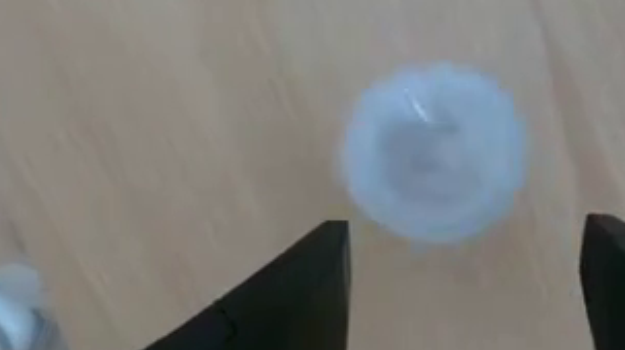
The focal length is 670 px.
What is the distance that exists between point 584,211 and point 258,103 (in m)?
0.088

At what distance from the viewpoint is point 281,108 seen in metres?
0.173

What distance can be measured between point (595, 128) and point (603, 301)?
0.279 feet

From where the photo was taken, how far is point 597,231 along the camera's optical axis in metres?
0.096

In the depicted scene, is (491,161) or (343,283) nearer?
(343,283)

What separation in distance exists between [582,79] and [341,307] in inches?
4.08

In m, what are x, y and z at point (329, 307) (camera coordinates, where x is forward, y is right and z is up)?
(0.087, 0.002, -0.017)

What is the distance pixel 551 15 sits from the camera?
6.41 inches

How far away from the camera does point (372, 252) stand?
17.3 centimetres

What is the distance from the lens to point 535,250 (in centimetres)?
16.8

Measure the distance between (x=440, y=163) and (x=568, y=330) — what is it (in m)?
0.055

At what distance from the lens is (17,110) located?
7.10 inches

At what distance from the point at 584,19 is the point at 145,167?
11.9 centimetres

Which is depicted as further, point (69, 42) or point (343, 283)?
point (69, 42)

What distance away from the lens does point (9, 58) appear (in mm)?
180

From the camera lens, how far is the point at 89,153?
0.179 metres

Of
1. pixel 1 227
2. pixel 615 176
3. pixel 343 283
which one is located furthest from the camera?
pixel 1 227

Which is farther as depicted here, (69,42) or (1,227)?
(1,227)

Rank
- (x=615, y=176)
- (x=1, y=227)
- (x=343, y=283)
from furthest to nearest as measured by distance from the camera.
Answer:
1. (x=1, y=227)
2. (x=615, y=176)
3. (x=343, y=283)

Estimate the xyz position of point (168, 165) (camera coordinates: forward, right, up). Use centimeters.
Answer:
(17.7, -3.6, 0.3)

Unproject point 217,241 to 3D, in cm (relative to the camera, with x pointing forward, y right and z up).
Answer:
(17.7, -2.3, -1.7)

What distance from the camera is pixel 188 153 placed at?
0.176 metres

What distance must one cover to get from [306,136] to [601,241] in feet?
0.305
